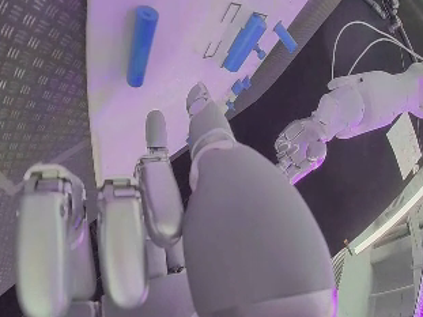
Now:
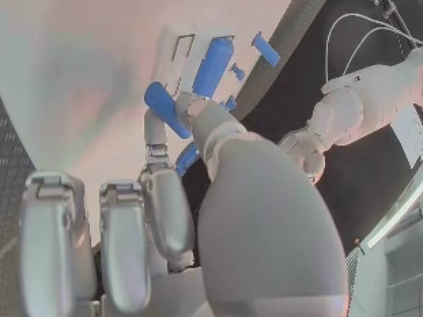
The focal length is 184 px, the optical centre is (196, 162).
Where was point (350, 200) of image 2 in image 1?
[344, 199]
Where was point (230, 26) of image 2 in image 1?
[263, 6]
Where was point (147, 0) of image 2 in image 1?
out of view
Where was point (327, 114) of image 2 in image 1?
[331, 107]
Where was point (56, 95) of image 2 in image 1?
[131, 21]
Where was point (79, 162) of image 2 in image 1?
[125, 97]
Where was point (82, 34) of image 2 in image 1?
out of view
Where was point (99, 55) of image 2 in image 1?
out of view
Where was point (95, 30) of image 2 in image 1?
out of view
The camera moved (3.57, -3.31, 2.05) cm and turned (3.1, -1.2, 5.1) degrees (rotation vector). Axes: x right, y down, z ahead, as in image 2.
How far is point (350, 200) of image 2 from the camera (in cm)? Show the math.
In image 1: (344, 199)
Lens distortion: too large to triangulate
Depth ≈ 86.5 cm
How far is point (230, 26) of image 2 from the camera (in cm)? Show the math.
In image 1: (263, 6)
Lens distortion: too large to triangulate
Depth ≈ 18.0 cm
